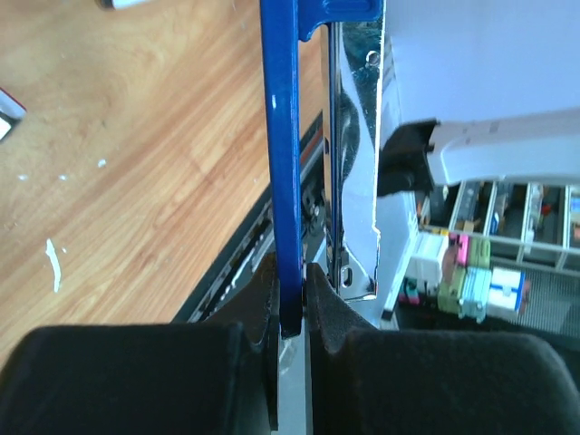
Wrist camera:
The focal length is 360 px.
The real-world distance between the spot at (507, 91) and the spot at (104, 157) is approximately 69.0 cm.
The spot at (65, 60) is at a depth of 20.8 cm.
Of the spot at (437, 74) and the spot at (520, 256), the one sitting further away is the spot at (520, 256).
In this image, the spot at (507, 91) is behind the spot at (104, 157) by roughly 40.9 cm.
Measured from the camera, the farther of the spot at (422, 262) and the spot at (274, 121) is the spot at (422, 262).
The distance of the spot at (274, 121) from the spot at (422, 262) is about 393.4 cm.
